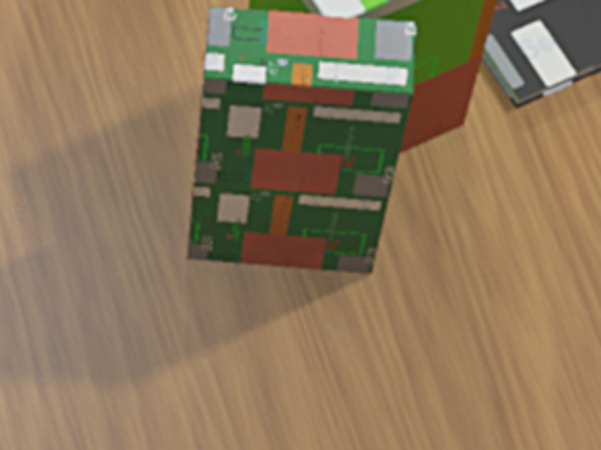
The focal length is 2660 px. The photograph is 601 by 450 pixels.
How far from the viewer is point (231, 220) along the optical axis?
1286mm

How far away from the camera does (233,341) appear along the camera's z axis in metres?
1.304

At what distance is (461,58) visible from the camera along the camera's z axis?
130.5cm

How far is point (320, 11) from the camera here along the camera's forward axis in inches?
47.65

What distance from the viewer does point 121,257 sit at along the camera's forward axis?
132.1cm

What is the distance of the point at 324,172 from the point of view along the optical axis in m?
1.241

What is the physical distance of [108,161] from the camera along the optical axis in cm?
134.7
